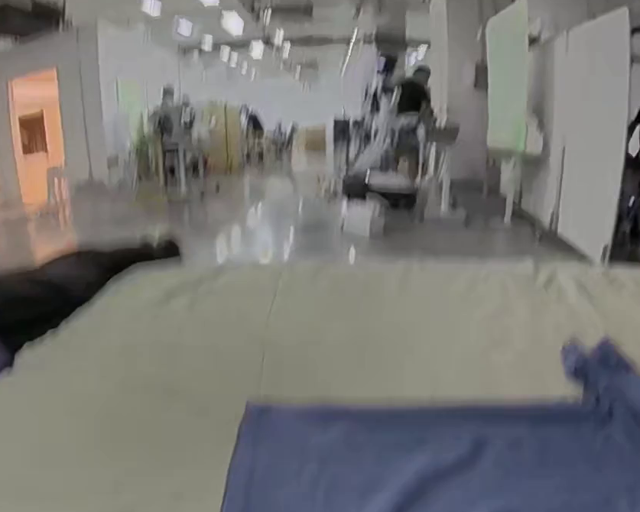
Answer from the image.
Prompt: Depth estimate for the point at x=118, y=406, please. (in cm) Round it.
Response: ~48 centimeters

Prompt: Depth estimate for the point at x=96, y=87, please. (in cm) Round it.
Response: ~613 centimeters

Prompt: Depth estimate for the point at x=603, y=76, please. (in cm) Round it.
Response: ~248 centimeters

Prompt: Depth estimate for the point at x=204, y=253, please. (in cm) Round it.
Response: ~307 centimeters

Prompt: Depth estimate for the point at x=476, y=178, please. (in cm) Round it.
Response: ~533 centimeters

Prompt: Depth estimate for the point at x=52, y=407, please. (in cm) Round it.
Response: ~47 centimeters

